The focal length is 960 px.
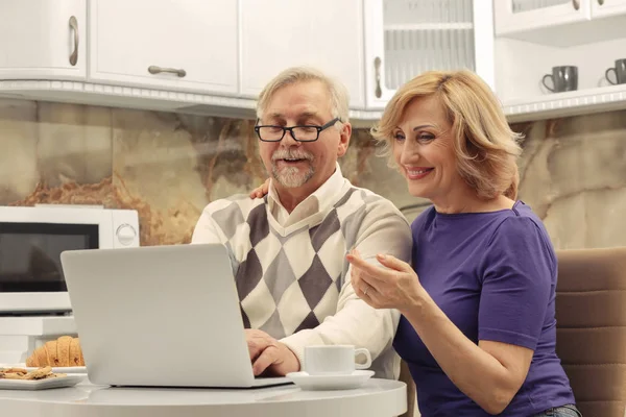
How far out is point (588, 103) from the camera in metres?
2.89

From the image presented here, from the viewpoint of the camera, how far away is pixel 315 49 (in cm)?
309

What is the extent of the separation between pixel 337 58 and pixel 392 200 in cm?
66

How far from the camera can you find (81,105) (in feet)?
9.96

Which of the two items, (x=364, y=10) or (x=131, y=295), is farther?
(x=364, y=10)

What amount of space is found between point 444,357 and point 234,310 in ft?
1.37

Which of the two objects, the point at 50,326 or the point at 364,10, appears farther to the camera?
the point at 364,10

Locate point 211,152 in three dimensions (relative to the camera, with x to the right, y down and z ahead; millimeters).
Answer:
(-349, -191, 3309)

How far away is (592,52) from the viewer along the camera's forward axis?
123 inches

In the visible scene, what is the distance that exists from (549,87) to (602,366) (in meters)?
1.67

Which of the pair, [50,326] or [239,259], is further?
[50,326]

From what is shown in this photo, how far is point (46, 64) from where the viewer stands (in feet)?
8.61

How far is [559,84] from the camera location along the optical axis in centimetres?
300

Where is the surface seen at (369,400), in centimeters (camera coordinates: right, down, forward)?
(7, 24, 119)

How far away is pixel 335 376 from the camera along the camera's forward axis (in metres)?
1.26

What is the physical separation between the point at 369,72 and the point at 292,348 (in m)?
1.78

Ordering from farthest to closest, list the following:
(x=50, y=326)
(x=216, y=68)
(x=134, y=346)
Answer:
(x=216, y=68) > (x=50, y=326) > (x=134, y=346)

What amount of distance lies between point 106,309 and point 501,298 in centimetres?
62

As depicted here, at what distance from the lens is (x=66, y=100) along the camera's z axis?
2.97 metres

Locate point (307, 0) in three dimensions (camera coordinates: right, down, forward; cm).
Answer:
(-2, -67, 308)

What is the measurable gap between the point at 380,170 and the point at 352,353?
2288 millimetres

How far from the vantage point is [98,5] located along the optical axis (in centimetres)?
269

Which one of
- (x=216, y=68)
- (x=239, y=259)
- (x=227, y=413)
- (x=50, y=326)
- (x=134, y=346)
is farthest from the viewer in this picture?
(x=216, y=68)
